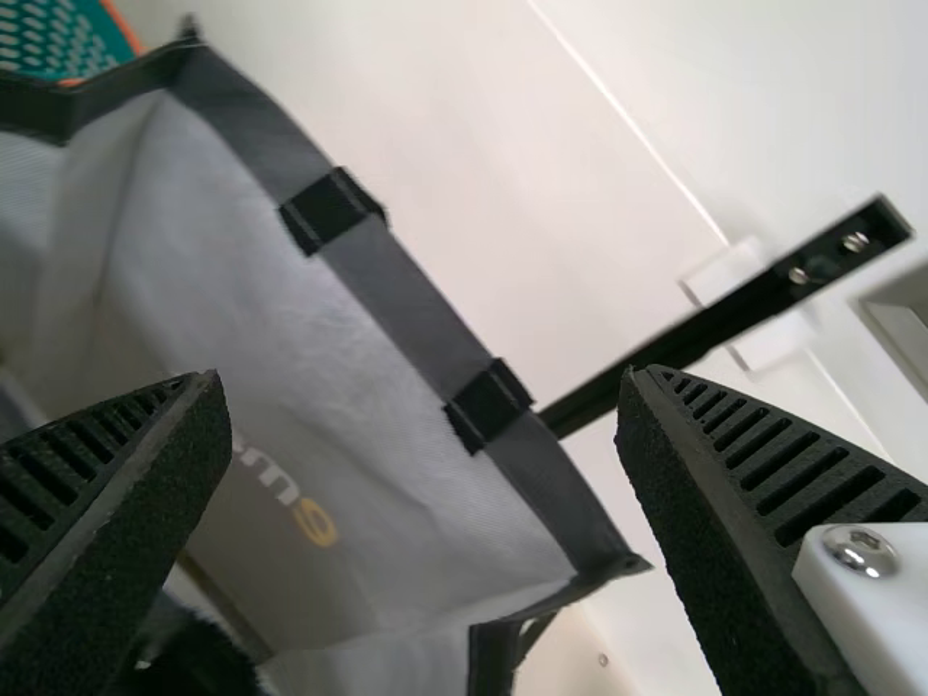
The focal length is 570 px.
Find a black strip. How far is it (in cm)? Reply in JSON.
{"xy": [495, 399], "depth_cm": 24.5}
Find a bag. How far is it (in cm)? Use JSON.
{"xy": [316, 315], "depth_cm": 26.3}
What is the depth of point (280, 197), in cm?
24.7
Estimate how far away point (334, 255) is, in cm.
24.8
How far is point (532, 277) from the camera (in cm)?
60.6
